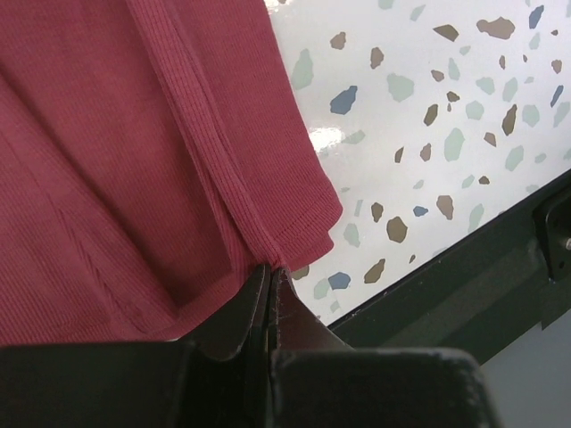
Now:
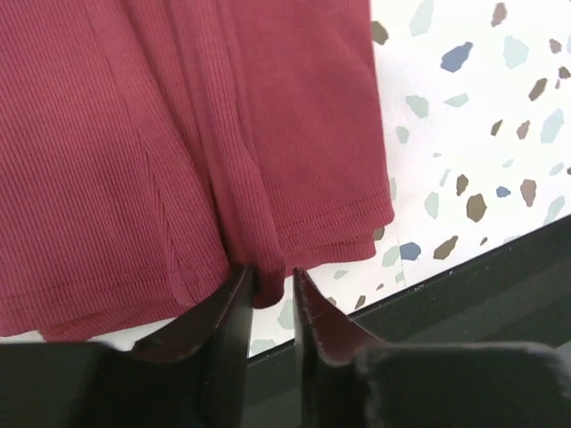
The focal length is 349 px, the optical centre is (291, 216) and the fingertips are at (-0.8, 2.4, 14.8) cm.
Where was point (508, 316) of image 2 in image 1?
[452, 324]
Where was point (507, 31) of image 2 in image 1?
[388, 70]
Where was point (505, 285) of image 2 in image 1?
[443, 296]
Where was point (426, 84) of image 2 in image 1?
[321, 128]
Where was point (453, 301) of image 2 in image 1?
[394, 320]
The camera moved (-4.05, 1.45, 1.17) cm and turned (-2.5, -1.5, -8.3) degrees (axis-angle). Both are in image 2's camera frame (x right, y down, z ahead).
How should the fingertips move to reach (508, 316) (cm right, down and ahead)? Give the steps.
Match in image 1: (452, 324)
Lens distortion: small
Without the rotation = (452, 324) rotated by (2.5, 1.5, 8.3) degrees = (445, 331)
Shift in x = 445 - 508 = -63 px
Pixels from centre = 445 - 291 = 154 px
Depth = (focal length * move right - pixels from centre * move ahead) / shift = (349 * (-4.05) - 154 * 1.17) / (-63) = (-1413.45 - 180.18) / (-63) = -1593.63 / (-63) = 25.3 cm
Right of the camera: about 16.0 cm
Down from the camera: about 7.3 cm
From the fingertips = (right, down, depth) - fingertips = (16.0, 7.3, 25.3) - (-0.8, 2.4, 14.8) = (16.8, 4.9, 10.5) cm
Between the fingers? no
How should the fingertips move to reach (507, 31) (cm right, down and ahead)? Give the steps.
Match in image 1: (388, 70)
Lens distortion: small
Without the rotation = (388, 70) rotated by (2.5, 1.5, 8.3) degrees = (422, 67)
Shift in x = 422 - 507 = -85 px
Pixels from centre = 422 - 291 = 131 px
Depth = (focal length * move right - pixels from centre * move ahead) / shift = (349 * (-4.05) - 131 * 1.17) / (-85) = (-1413.45 - 153.27) / (-85) = -1566.72 / (-85) = 18.4 cm
Right of the camera: about 11.6 cm
Down from the camera: about -9.9 cm
From the fingertips = (right, down, depth) - fingertips = (11.6, -9.9, 18.4) - (-0.8, 2.4, 14.8) = (12.4, -12.3, 3.6) cm
Between the fingers? no
